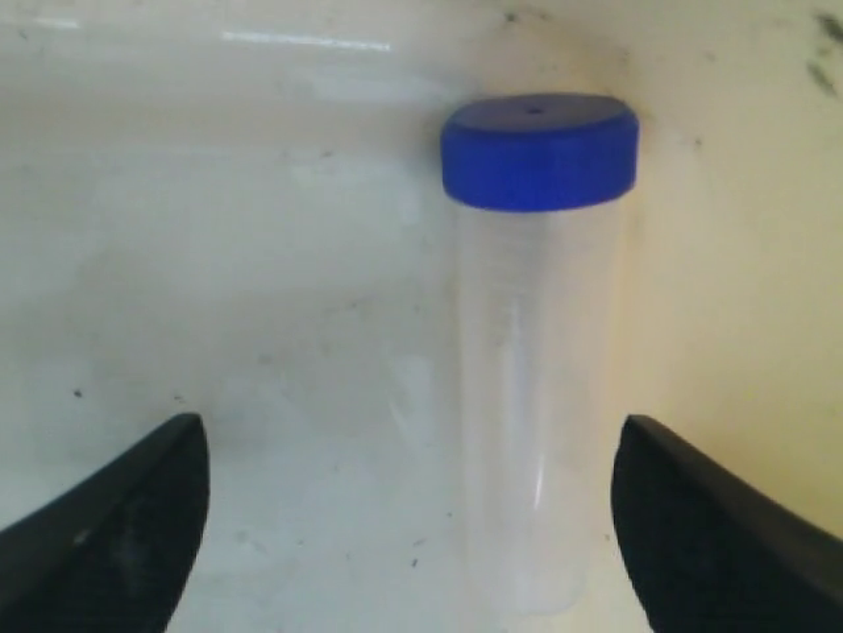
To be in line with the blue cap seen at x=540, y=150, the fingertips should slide 0.7 inches right.
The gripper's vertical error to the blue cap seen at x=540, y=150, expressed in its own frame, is 2.3 inches up.
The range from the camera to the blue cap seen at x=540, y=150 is 3.8 inches.
